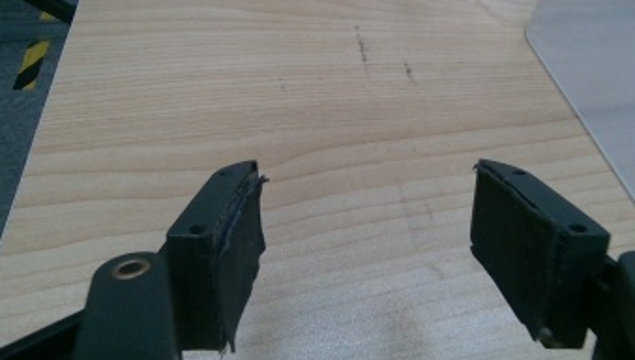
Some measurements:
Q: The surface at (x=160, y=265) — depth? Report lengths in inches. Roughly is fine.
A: ~3 inches
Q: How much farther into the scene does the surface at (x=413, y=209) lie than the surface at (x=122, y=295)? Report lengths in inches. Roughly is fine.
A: ~4 inches
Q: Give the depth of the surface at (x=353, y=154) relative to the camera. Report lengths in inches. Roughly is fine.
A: ~7 inches
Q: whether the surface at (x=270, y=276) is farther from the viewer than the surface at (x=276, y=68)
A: no
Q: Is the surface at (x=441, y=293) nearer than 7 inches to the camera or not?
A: yes
